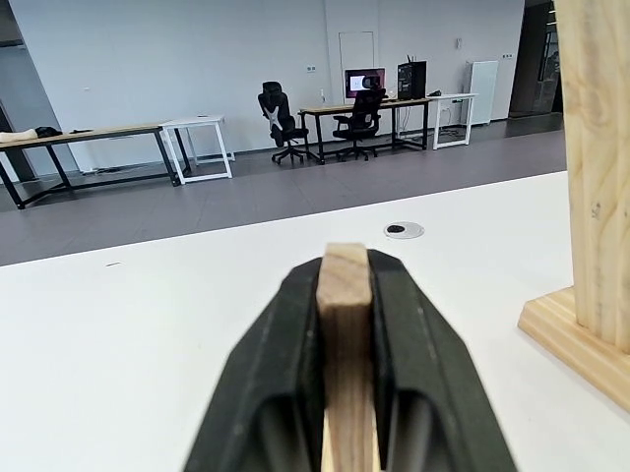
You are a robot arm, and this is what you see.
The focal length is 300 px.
Input: Give me the range from the camera to the short crossbar at pixel x=345, y=296.
Output: 7.0 cm.
Input: Please determine how far apart the short crossbar at pixel x=345, y=296 and the surface at x=349, y=374 are.
Output: 2.1 cm.
Input: How much farther into the scene does the surface at x=581, y=351 lie than the surface at x=349, y=374?
Output: 14.3 cm.
Input: depth of the surface at x=353, y=252
Output: 9.0 cm.
Input: Let me check the distance from the surface at x=353, y=252 to the surface at x=217, y=253.
Output: 40.1 cm.
Input: what is distance between the surface at x=341, y=376 and the surface at x=463, y=276
Output: 31.7 cm.
Input: What's the depth of the surface at x=463, y=276 in this frame?
Output: 35.4 cm.
